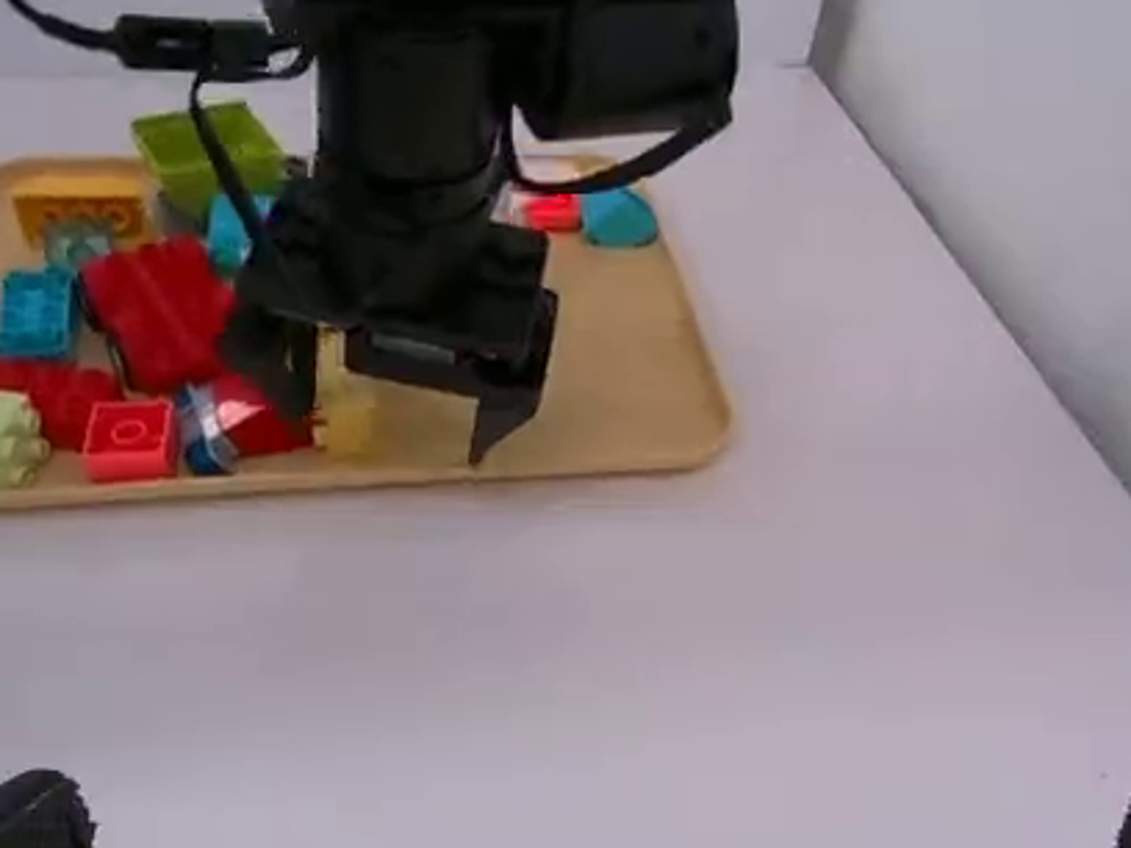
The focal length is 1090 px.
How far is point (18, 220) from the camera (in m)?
0.58
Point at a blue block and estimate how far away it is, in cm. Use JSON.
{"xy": [37, 303], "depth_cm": 50.2}
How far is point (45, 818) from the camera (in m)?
0.09
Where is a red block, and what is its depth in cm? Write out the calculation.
Position in the image: (131, 444)
Opposite edges: (87, 440), (176, 440)
Span in the image = 176 - 87 = 89 px
Actual span: about 3.7 cm
Distance from the camera = focal length * actual span / span in the image = 1090 * 3.7 / 89 = 45.3 cm
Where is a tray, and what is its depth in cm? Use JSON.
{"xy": [636, 394], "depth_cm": 53.0}
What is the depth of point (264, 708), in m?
0.39
